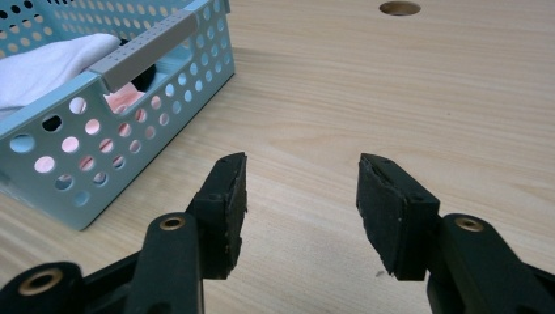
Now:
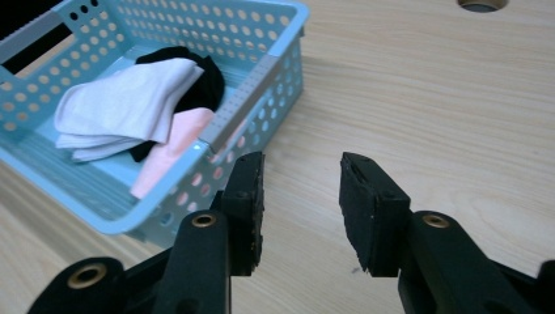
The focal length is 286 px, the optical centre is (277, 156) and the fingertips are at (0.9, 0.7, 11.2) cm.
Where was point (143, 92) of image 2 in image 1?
[55, 64]
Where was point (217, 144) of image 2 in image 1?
[113, 78]
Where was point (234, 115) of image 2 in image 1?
[136, 52]
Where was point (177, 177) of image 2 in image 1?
[53, 102]
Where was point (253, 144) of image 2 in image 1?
[173, 111]
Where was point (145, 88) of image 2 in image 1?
[59, 61]
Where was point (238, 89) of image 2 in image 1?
[146, 32]
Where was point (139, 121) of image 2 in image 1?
[45, 89]
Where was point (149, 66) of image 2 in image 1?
[68, 42]
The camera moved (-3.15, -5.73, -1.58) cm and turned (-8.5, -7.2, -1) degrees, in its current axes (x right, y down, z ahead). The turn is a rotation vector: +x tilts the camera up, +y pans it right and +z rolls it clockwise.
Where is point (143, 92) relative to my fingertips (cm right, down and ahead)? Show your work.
Same point in image 1: (55, 64)
Lens distortion: small
With the camera's turn undone = (55, 64) rotated by (8.5, 7.2, 1) degrees = (99, 21)
Parallax in y = 21 - 92 = -71 px
Pixels from centre = 21 - 156 = -135 px
Depth = (focal length * move down - pixels from centre * move ahead) / parallax = (286 * (-5.73) - (-135) * (-1.58)) / (-71) = (-1638.78 - 213.3) / (-71) = -1852.08 / (-71) = 26.1 cm
Right of the camera = (x - centre x) * depth / focal length = (143 - 277) * 26.1 / 286 = -12.2 cm
Down from the camera = (y - centre y) * depth / focal length = (92 - 156) * 26.1 / 286 = -5.8 cm
Offset = (right, down, depth) - fingertips = (-12.2, -5.8, 26.1) - (0.9, 0.7, 11.2) = (-13.1, -6.5, 14.9) cm
Between the fingers? no
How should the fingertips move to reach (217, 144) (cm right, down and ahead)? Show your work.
Same point in image 1: (113, 78)
Lens distortion: small
With the camera's turn undone = (113, 78) rotated by (8.5, 7.2, 1) degrees = (152, 34)
Parallax in y = 34 - 144 = -110 px
Pixels from centre = 34 - 156 = -122 px
Depth = (focal length * move down - pixels from centre * move ahead) / parallax = (286 * (-5.73) - (-122) * (-1.58)) / (-110) = (-1638.78 - 192.76) / (-110) = -1831.54 / (-110) = 16.7 cm
Right of the camera = (x - centre x) * depth / focal length = (217 - 277) * 16.7 / 286 = -3.5 cm
Down from the camera = (y - centre y) * depth / focal length = (144 - 156) * 16.7 / 286 = -0.7 cm
Offset = (right, down, depth) - fingertips = (-3.5, -0.7, 16.7) - (0.9, 0.7, 11.2) = (-4.4, -1.4, 5.5) cm
Between the fingers? no
